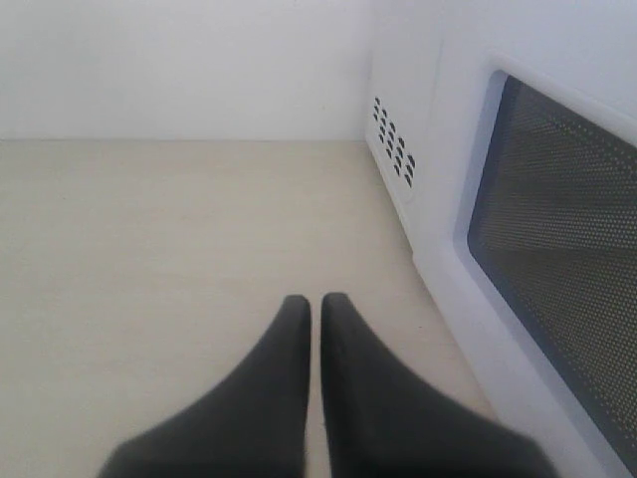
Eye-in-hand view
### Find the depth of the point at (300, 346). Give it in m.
Maybe 0.090 m.

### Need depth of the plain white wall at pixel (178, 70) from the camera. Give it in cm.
The camera is 60.3 cm from the plain white wall at pixel (178, 70).

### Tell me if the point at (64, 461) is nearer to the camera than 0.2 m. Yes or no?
no

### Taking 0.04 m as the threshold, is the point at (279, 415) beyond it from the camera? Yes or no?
yes

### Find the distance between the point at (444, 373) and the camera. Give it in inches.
Estimated at 13.5 in.

